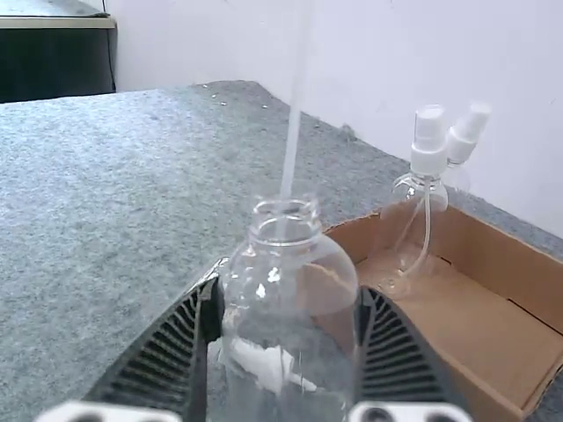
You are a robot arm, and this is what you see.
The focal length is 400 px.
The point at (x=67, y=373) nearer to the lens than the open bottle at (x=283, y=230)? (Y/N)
N
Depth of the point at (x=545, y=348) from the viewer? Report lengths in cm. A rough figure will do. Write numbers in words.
Twenty-nine centimetres
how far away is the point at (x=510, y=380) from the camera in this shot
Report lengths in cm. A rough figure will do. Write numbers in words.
Twenty-seven centimetres
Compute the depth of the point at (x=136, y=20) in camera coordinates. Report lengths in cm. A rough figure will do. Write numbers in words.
One hundred centimetres
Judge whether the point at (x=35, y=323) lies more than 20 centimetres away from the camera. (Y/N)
Y
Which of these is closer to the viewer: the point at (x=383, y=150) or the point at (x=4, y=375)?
The point at (x=4, y=375)
